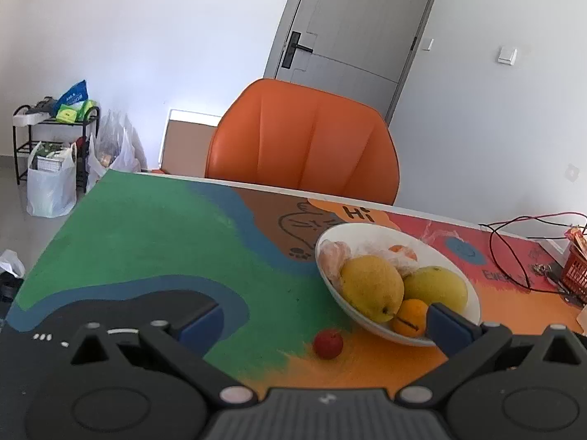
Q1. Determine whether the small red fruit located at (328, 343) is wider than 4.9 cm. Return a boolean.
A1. False

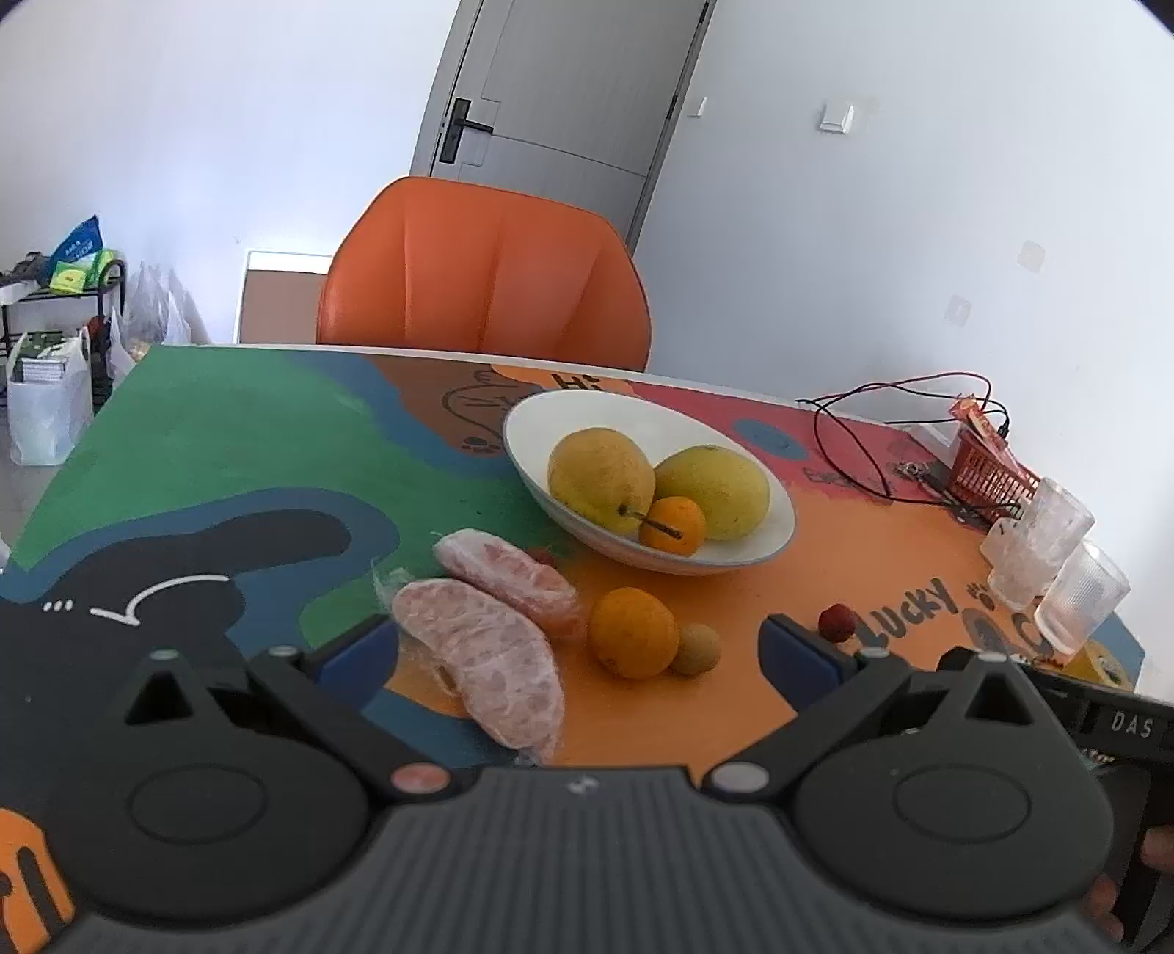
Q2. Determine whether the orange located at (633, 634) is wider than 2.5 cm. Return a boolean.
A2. True

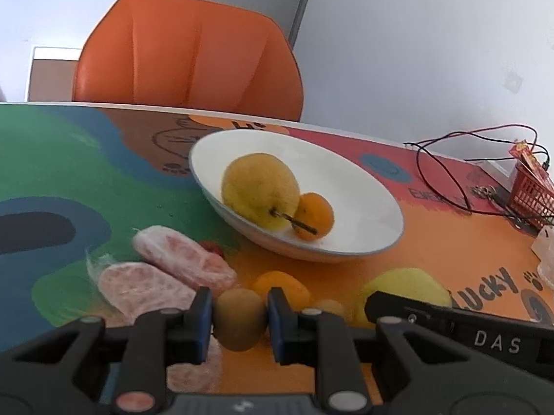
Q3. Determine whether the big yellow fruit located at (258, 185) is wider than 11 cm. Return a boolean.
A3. False

